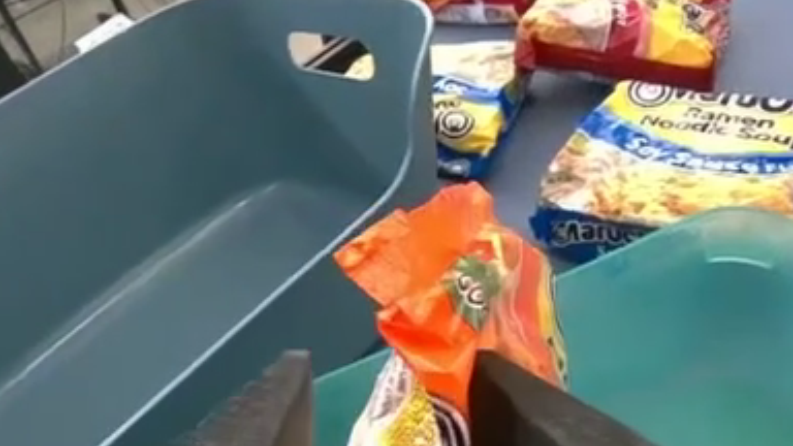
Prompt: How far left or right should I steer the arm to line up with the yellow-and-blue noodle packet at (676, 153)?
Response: Approximately 13.9 cm right.

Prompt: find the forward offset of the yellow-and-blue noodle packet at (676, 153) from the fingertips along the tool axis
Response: 19.1 cm forward.

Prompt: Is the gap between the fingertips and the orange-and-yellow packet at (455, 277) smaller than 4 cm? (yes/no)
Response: yes

